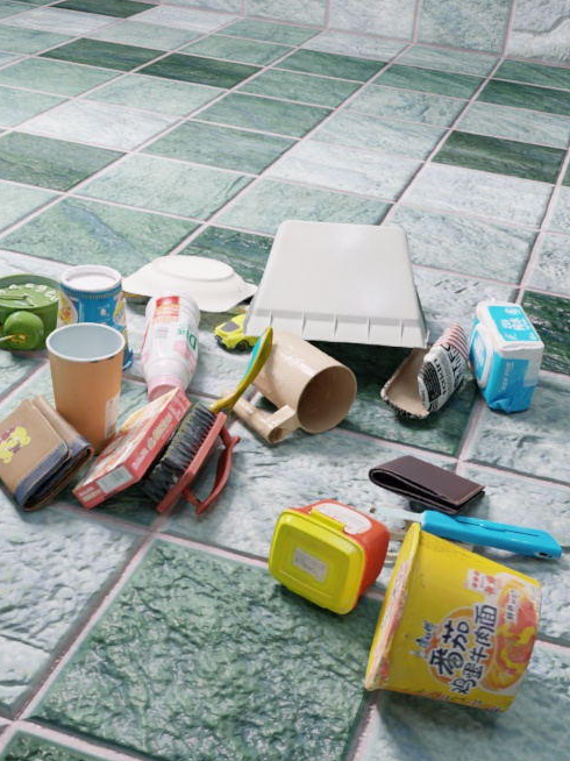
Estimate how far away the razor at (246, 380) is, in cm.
117.5
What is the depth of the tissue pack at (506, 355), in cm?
129.0
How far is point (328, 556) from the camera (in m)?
0.92
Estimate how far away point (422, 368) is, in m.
1.23
